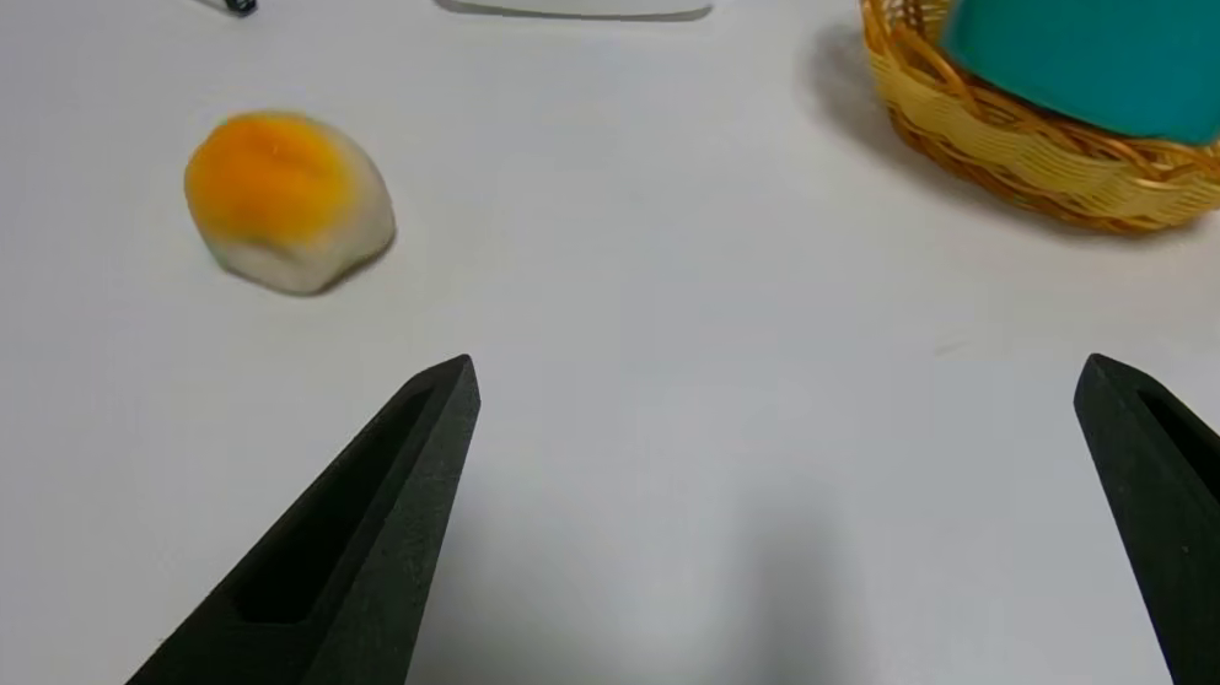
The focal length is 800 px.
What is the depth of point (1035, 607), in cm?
23.3
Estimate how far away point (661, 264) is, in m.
0.293
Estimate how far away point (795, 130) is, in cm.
33.8
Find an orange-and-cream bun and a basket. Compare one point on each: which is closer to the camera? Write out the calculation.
Orange-and-cream bun: at (286, 193), depth ≈ 24.3 cm
Basket: at (1117, 184), depth ≈ 29.1 cm
Comparison: 24.3 < 29.1
Closer: orange-and-cream bun
